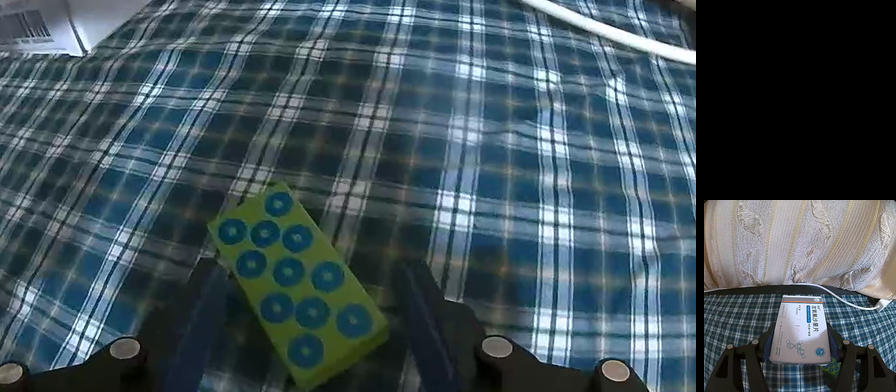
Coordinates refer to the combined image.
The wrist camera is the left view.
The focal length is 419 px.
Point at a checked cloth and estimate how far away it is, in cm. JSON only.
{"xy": [515, 223], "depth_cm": 13.2}
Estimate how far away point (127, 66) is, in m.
0.217
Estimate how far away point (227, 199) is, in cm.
15.5
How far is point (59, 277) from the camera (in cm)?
14.0
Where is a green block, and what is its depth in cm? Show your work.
Pixel: (298, 284)
Endpoints: (253, 310), (341, 255)
Apparent span = √((341 − 253)² + (310 − 255)²) = 104 px
Actual span ≈ 3.0 cm
Depth = focal length × actual span ÷ apparent span = 419 × 3.0 ÷ 104 = 12.1 cm
